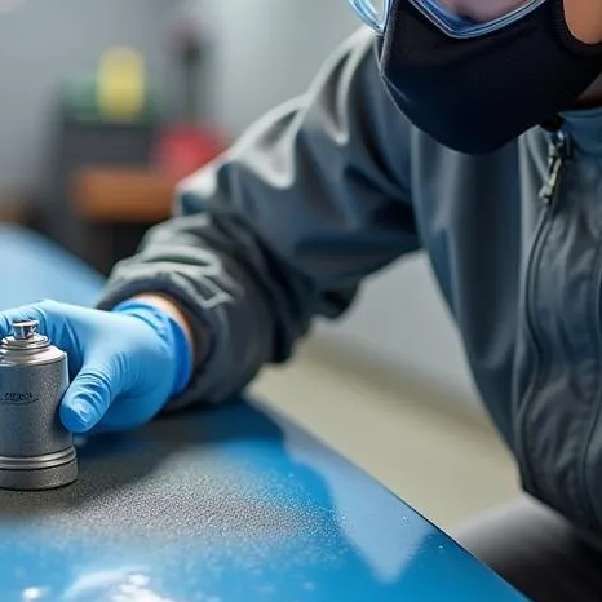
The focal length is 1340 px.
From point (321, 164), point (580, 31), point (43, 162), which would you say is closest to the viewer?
point (580, 31)

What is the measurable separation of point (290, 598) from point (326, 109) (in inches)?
32.9

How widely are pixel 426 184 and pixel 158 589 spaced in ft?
2.62

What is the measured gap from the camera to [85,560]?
0.89 metres

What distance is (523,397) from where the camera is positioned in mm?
1422

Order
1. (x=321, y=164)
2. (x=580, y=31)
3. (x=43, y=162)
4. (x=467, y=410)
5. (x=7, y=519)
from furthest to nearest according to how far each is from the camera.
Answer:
(x=43, y=162), (x=467, y=410), (x=321, y=164), (x=580, y=31), (x=7, y=519)

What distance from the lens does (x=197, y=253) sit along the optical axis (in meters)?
1.53

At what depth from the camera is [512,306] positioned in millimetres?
1483

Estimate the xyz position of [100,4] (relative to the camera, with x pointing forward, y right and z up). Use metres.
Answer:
(8.60, -1.31, 1.95)

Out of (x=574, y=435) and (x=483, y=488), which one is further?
(x=483, y=488)

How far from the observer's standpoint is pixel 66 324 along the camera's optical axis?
1.29 m

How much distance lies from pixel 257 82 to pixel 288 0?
0.66 m

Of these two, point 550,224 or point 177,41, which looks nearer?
point 550,224

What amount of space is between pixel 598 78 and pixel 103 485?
2.02ft

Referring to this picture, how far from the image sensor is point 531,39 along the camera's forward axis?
121 centimetres

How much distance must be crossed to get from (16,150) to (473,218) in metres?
7.29

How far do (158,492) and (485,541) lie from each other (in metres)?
0.64

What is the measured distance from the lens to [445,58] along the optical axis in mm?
1230

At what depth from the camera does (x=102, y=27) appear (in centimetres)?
863

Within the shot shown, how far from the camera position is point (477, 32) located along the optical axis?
1210 mm

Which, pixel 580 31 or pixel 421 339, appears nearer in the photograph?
pixel 580 31

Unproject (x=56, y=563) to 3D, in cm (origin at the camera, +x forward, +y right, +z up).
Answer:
(88, -16, -17)

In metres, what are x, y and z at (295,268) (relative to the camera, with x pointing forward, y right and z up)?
(1.59, -0.01, 0.04)
